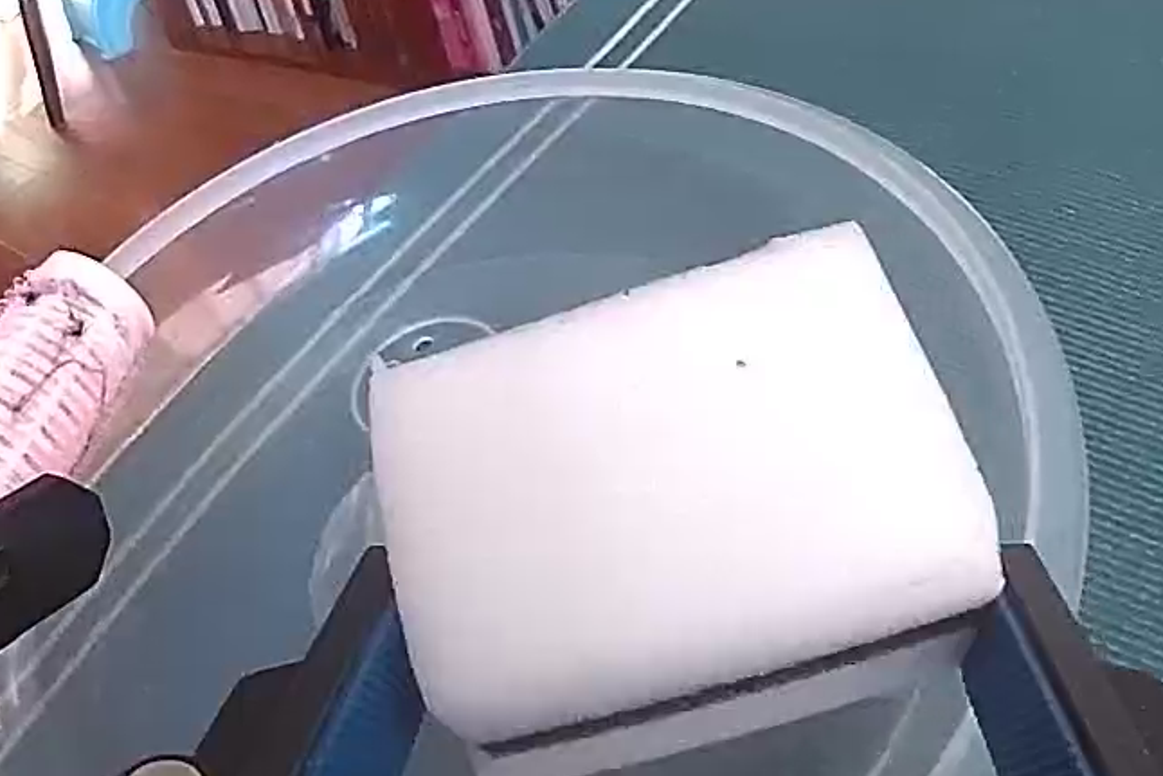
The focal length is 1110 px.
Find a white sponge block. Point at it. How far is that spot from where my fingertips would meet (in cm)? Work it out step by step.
Where the fingertips would meet: at (699, 591), depth ~ 12.9 cm
White sponge block: at (692, 485), depth ~ 10.6 cm
Ahead = object depth - fingertip depth = 10.6 - 12.9 = -2.3 cm
Right of the fingertips ~ -0.1 cm
Down from the fingertips ~ -1.7 cm
Total distance = sqrt(ahead**2 + right**2 + down**2) = sqrt((-2.3)**2 + (-0.1)**2 + (-1.7)**2) = 2.9 cm
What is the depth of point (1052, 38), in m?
0.293
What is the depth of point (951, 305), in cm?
18.9
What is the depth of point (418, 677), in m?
0.100
